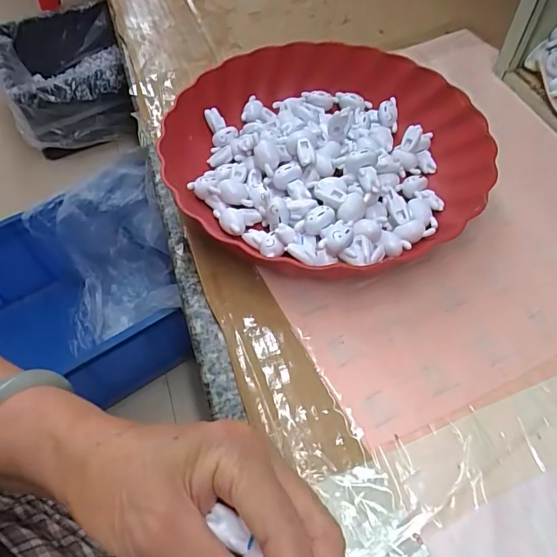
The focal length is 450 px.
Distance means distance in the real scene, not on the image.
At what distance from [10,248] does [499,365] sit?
108.3cm

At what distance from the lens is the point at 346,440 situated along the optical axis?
0.262 meters

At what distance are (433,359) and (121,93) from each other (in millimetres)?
1422

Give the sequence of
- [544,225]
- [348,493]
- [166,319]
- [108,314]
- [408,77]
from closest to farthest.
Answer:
[348,493] → [544,225] → [408,77] → [166,319] → [108,314]

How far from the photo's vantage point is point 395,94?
1.353 feet

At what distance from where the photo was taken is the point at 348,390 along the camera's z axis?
279mm

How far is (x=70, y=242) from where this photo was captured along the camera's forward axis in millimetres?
1067

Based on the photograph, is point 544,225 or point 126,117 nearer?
point 544,225

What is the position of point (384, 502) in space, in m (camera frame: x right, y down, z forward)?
(0.057, 0.120, 0.243)

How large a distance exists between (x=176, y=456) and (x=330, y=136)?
284mm

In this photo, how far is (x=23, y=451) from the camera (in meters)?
0.207

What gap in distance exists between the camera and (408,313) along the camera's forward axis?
1.013 feet

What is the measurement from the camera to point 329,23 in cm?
55.8

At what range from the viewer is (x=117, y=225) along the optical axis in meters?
1.146

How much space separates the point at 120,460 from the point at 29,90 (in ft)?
4.653

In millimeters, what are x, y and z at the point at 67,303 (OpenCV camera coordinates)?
(-535, 64, 1141)

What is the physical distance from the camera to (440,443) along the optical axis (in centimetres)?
25.9

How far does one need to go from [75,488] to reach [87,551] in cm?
14.4

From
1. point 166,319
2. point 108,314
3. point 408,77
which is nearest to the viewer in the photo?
point 408,77

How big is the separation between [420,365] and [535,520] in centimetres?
9.9

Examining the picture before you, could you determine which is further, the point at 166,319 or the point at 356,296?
the point at 166,319

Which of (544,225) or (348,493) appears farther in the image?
(544,225)

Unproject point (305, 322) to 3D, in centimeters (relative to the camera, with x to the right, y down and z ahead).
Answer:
(1.8, 3.0, 30.5)
